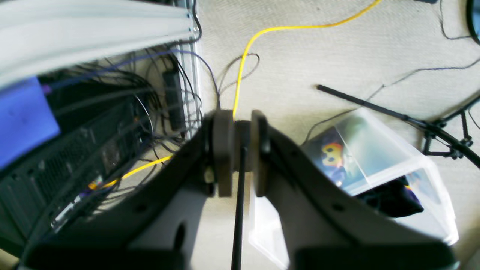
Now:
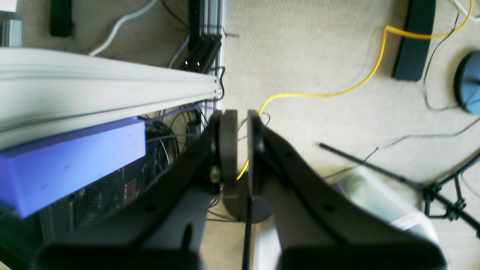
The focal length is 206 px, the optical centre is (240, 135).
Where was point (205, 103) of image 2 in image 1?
[180, 47]
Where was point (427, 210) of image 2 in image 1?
[427, 146]
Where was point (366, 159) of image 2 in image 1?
[369, 99]
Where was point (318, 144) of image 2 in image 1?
[316, 86]
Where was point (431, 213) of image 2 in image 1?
[431, 149]
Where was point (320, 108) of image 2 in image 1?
[319, 42]
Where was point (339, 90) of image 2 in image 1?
[343, 17]
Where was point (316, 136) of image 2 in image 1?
[313, 77]
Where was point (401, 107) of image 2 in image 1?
[415, 35]
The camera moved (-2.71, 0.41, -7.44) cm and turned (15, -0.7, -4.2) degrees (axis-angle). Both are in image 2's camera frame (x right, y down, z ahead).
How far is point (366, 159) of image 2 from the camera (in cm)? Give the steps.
Match in image 1: (369, 99)
Lens distortion: small
With the camera's turn undone = (369, 99) rotated by (-15, 0.7, 4.2) degrees = (372, 163)
Parallax in x = 372 - 366 = 6 px, too small to triangulate
Depth ≈ 74.3 cm
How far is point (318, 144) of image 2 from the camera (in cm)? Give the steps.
Match in image 1: (316, 86)
Lens distortion: small
With the camera's turn undone = (316, 86) rotated by (-15, 0.7, 4.2) degrees = (318, 146)
Parallax in y = 146 - 144 = 2 px, too small to triangulate
Depth ≈ 74.3 cm
